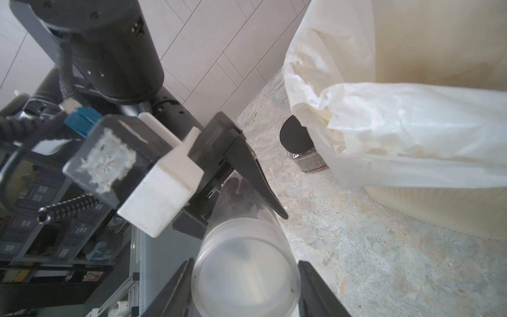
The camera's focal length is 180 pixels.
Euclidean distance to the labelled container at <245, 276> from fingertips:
10 mm
